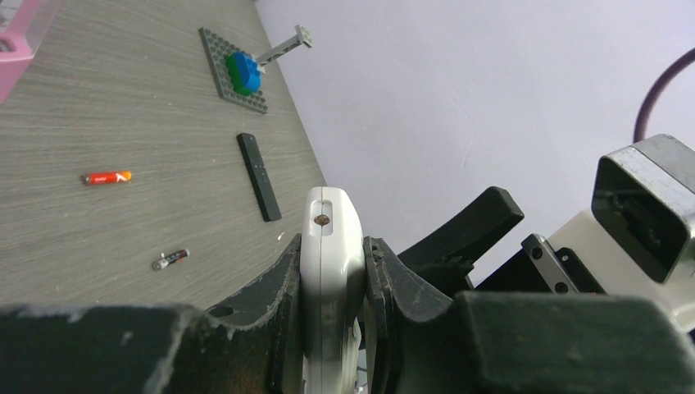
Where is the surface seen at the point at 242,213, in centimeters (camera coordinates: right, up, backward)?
(-15.3, -2.2, -51.6)

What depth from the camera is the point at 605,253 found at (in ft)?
0.505

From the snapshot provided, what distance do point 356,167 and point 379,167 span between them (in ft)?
0.178

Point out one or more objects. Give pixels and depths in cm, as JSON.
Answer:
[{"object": "dark battery", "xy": [170, 260], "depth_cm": 36.5}, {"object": "white remote control", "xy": [328, 222], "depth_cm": 11.6}]

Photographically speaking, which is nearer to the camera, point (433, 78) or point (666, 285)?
point (666, 285)

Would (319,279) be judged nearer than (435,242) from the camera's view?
Yes

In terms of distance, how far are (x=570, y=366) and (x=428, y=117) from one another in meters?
0.813

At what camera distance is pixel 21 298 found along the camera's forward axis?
0.251 m

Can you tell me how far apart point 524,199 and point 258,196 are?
0.566m

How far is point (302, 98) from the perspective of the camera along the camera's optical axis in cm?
87.7

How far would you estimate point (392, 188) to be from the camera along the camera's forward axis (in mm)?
847

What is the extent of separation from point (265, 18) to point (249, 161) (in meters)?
0.499

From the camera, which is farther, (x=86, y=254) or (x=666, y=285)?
(x=86, y=254)

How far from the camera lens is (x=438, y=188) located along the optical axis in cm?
81.8

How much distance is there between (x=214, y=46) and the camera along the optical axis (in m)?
0.593

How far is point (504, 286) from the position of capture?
19.6 cm

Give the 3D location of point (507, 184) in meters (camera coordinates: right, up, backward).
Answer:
(0.352, 0.030, -0.775)

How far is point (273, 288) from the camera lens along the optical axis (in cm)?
8.7
